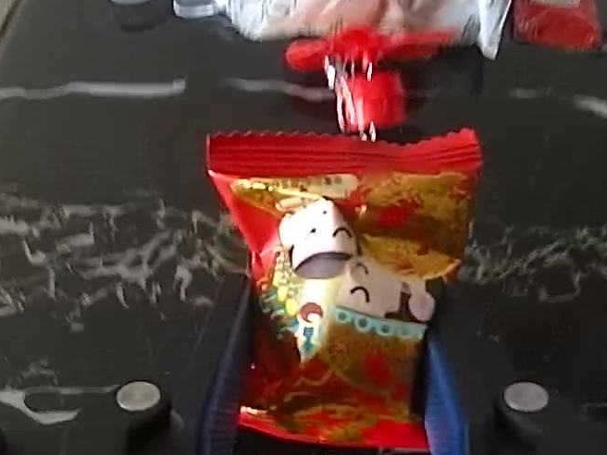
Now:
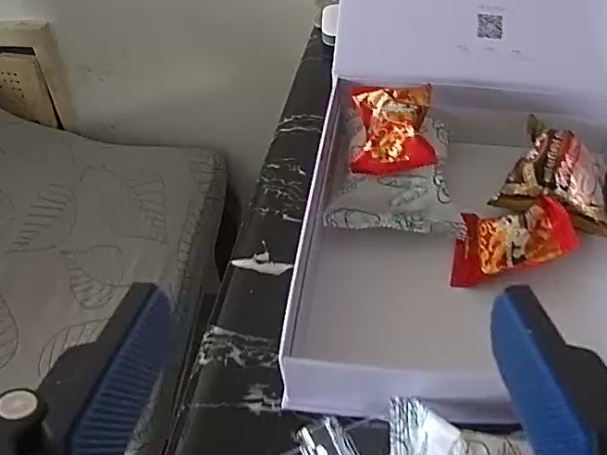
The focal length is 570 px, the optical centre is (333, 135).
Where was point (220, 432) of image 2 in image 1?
out of view
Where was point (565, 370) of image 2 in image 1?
on the gripper
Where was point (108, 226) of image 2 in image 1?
out of view
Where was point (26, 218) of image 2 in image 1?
out of view
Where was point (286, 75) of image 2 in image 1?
out of view
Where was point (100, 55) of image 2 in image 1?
out of view
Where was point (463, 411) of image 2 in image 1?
out of view
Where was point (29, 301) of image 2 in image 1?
out of view
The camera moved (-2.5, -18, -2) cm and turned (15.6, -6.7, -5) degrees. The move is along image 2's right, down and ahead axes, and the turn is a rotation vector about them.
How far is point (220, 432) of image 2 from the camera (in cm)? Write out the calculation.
Match in image 1: out of view, so can't triangulate
Depth ≈ 27.4 cm
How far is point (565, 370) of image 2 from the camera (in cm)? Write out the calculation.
Match in image 1: it moves with the camera, so can't triangulate
Depth ≈ 8.3 cm
